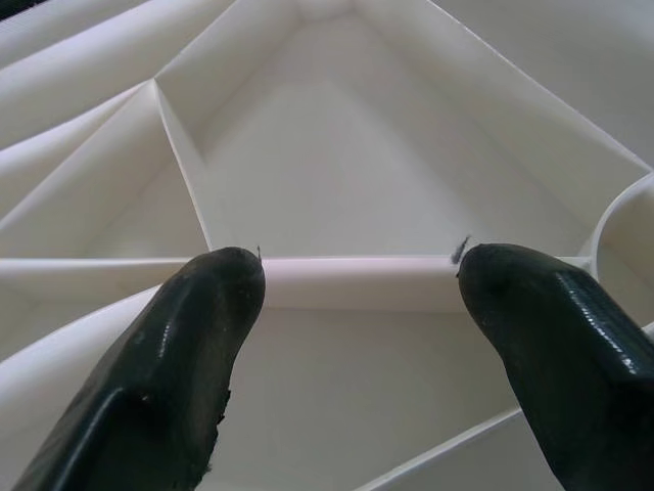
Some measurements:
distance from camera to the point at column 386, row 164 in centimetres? 16.5 centimetres
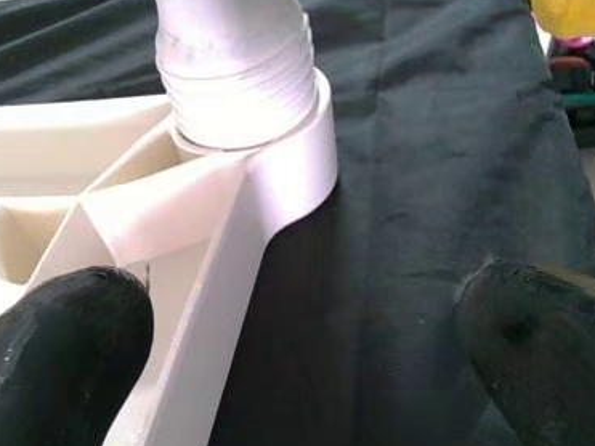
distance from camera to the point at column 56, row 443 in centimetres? 6.6 centimetres
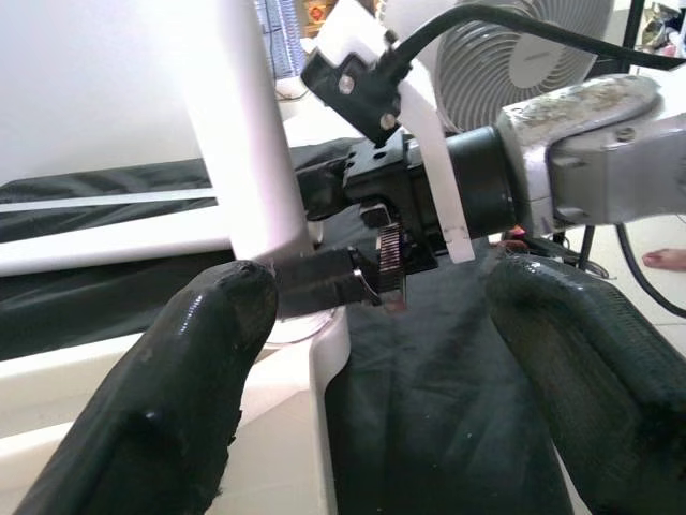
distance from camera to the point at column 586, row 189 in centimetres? 15.5 centimetres
